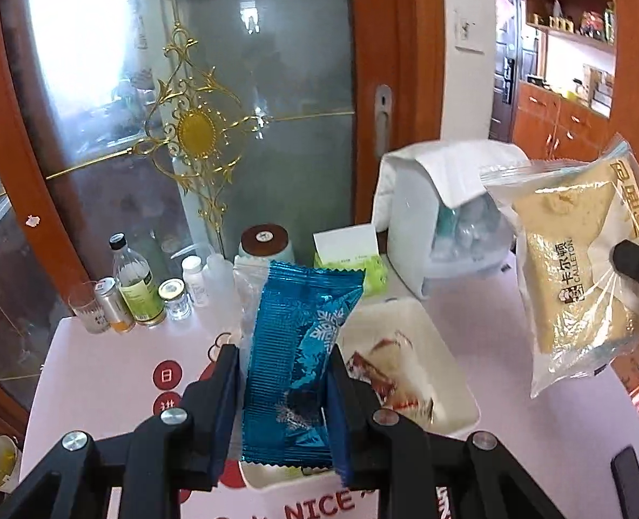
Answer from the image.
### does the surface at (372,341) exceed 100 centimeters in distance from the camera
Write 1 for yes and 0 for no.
0

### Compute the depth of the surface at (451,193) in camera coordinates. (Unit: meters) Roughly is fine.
0.48 meters

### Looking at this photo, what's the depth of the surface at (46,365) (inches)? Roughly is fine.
19 inches

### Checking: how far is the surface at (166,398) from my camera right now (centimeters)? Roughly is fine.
47 centimeters

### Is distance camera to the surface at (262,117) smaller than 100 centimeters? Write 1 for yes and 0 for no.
1

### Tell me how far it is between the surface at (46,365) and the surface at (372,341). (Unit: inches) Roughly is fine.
26 inches

